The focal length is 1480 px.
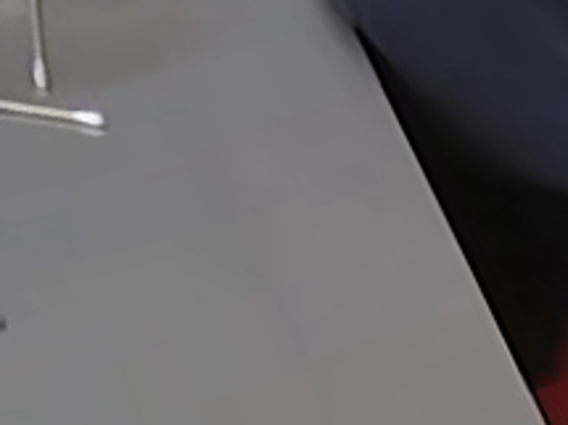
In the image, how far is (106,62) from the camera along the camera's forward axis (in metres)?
0.571

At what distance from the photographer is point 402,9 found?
500mm

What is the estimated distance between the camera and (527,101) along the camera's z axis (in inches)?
19.39

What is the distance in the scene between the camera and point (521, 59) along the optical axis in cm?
48.8

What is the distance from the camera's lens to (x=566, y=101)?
0.483 m

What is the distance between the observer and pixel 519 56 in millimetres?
488

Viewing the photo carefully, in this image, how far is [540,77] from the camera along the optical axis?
486 millimetres

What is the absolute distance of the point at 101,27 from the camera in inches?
22.40
